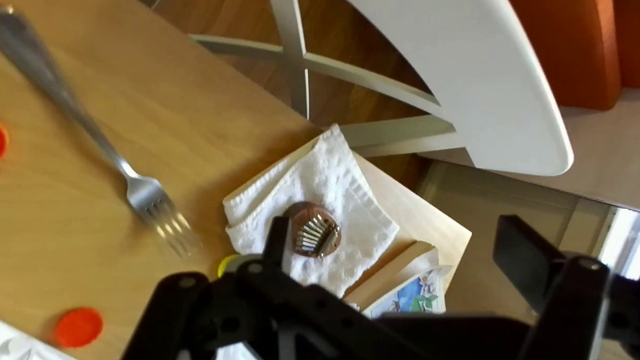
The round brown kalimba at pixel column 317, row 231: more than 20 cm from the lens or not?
Yes.
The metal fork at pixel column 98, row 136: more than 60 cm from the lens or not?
No.
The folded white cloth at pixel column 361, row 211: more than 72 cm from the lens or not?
No.
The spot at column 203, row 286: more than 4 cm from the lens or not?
Yes.
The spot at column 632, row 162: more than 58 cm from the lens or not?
Yes.
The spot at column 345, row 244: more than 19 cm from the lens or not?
Yes.
